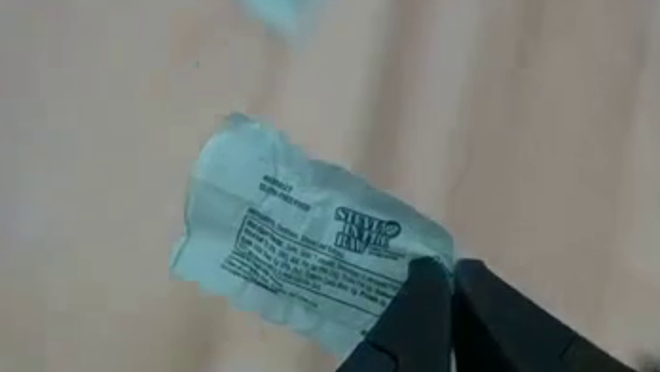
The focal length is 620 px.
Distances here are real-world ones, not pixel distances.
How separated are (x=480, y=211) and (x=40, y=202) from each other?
18.8cm

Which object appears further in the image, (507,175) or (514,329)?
(507,175)

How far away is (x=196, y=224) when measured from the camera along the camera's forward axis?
4.63 inches

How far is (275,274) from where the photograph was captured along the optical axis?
0.364 ft

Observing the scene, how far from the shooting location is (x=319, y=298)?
0.108m

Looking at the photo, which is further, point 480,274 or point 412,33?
point 412,33

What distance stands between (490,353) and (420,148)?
8.34 inches

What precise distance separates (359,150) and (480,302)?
0.195 m

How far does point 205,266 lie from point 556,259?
21.7 cm

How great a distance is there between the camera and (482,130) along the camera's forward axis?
28.9 centimetres

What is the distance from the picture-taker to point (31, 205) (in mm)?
254

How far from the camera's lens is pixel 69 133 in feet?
0.850

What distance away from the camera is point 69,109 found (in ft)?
0.854

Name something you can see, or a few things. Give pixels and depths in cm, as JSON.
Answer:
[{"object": "Stevia sachet", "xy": [308, 253], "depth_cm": 10.9}]

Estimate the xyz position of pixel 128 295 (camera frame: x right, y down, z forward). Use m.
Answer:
(-0.080, 0.044, 0.256)

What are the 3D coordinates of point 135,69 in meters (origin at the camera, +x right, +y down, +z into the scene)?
(-0.081, -0.050, 0.266)

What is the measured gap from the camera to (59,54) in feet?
0.860

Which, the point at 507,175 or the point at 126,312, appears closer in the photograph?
the point at 126,312
